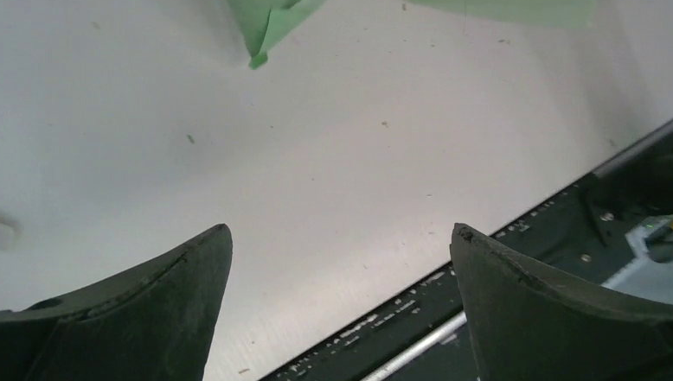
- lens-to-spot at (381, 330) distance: 35 cm
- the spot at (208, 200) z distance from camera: 32 cm
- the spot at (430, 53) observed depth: 38 cm
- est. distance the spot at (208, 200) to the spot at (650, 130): 53 cm
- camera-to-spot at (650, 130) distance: 45 cm
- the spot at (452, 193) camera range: 38 cm
